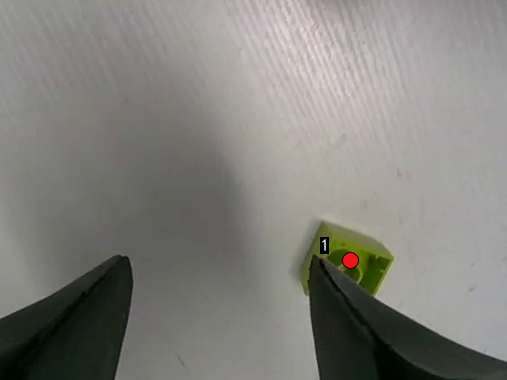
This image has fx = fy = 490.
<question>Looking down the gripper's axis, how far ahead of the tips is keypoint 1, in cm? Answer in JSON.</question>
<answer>{"value_cm": 4.5}</answer>
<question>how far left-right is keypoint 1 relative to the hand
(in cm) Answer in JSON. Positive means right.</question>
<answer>{"right_cm": 5.7}</answer>
